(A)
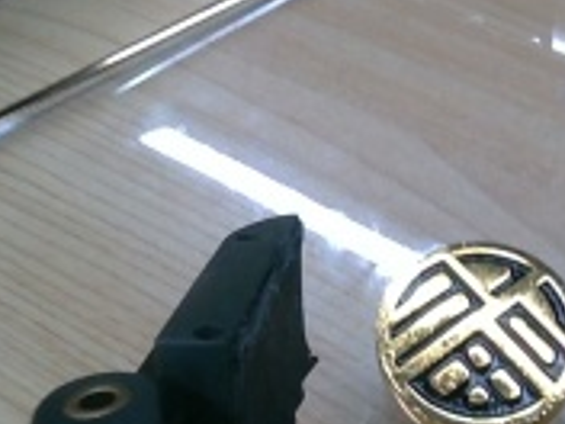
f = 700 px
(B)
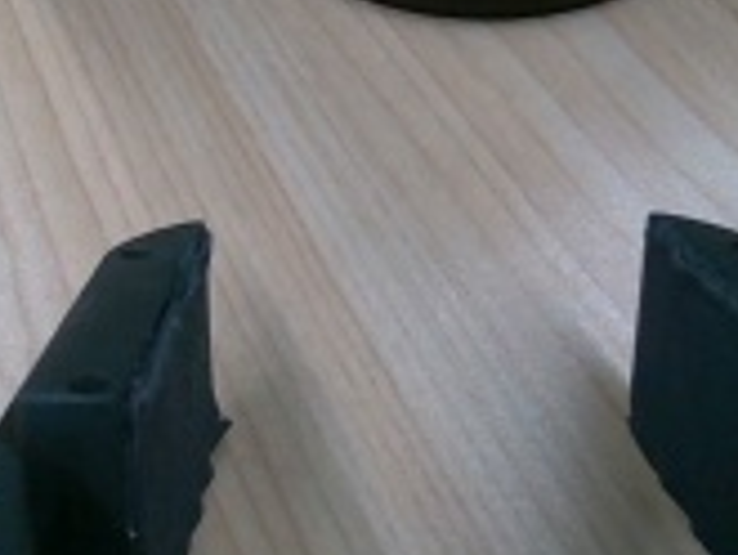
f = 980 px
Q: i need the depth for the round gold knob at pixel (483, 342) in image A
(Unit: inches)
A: 4.1
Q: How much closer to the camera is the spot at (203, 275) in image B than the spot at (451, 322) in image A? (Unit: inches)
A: 0.8
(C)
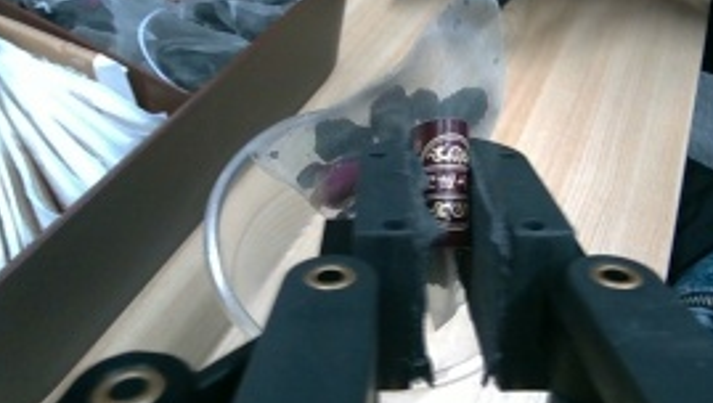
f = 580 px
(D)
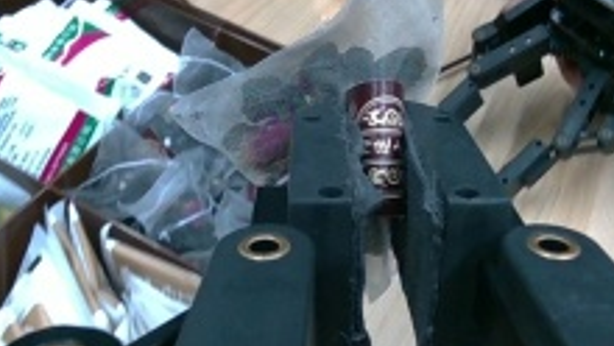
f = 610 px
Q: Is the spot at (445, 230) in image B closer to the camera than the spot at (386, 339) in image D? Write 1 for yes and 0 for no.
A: 1
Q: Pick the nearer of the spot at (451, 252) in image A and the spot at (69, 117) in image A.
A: spot at (451, 252) in image A
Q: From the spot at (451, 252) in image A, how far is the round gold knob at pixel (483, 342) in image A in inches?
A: 0.6
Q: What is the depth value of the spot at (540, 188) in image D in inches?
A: 13.9
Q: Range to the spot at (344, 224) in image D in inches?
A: 3.3
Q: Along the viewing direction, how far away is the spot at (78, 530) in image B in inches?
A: 2.6
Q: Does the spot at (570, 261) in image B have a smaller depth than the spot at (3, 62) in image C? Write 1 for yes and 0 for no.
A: 1
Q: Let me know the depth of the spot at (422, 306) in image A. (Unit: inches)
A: 4.3
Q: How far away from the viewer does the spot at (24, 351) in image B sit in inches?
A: 4.5
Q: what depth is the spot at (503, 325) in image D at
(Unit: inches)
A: 3.1
